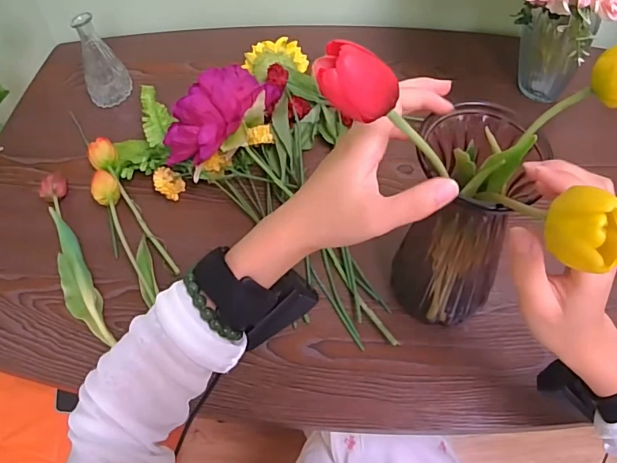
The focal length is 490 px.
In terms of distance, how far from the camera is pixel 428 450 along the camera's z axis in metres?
0.549

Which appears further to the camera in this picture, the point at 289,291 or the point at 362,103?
the point at 289,291

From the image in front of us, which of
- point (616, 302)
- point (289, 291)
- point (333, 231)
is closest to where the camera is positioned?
point (333, 231)

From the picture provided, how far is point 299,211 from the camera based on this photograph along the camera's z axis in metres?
0.310

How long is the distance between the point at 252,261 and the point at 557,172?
0.194 m

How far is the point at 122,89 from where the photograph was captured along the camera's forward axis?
66.5 centimetres

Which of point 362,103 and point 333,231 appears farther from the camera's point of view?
point 333,231

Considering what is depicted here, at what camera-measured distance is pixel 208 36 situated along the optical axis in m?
0.734

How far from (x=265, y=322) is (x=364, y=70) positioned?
19.8 cm

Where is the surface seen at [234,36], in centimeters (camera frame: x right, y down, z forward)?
(-12.2, -31.1, 73.2)

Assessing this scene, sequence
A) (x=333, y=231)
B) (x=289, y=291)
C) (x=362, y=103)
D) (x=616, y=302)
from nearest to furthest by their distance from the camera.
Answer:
(x=362, y=103), (x=333, y=231), (x=289, y=291), (x=616, y=302)

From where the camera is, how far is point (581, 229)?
181 mm

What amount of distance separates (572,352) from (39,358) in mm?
513

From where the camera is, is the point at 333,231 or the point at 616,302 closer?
the point at 333,231

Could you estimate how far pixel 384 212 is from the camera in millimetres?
281

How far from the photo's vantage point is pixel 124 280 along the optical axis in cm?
51.6

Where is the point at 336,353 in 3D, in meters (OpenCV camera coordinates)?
(0.027, 0.118, 0.462)

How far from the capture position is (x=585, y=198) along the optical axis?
18.4cm

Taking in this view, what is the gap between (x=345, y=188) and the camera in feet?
0.974

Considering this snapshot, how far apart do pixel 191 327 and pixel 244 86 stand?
316mm

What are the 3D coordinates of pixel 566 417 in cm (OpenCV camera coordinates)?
(25.6, 19.1, 41.2)

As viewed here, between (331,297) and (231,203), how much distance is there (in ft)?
0.536

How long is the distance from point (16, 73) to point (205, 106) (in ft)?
2.086
